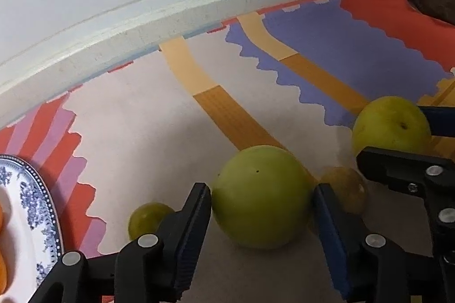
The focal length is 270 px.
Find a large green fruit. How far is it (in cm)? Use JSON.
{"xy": [261, 191], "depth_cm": 9.8}
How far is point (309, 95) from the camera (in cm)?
21.2
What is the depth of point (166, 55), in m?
0.24
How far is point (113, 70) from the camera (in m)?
0.22
